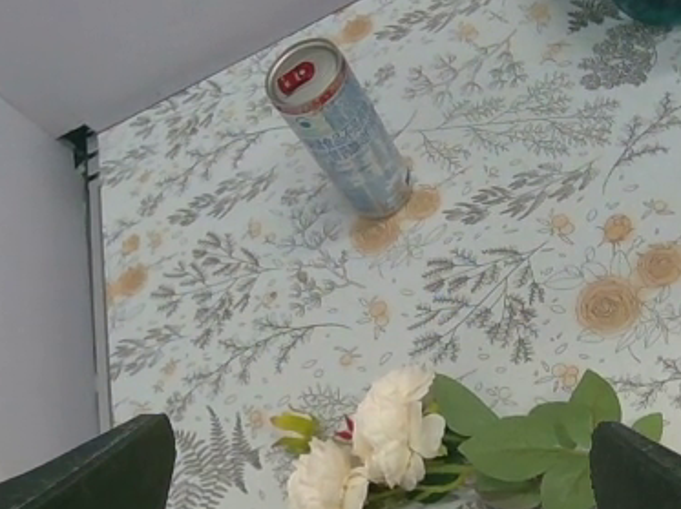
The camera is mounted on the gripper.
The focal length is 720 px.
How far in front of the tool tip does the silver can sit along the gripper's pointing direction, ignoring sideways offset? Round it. 31 cm
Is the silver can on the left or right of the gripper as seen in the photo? left
